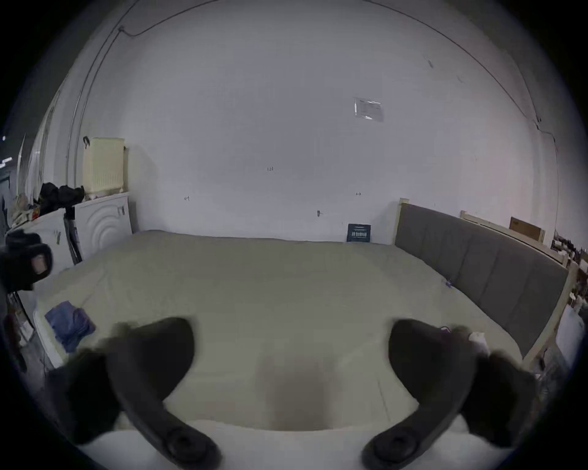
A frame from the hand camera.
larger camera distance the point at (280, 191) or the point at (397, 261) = The point at (280, 191).
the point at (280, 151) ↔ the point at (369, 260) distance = 85.9 centimetres.
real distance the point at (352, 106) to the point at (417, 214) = 85.2 centimetres.
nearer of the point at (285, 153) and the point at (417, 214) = The point at (417, 214).
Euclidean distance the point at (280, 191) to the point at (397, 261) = 82.8 centimetres.
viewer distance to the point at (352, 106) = 95.2 centimetres.
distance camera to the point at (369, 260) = 86.3 centimetres.
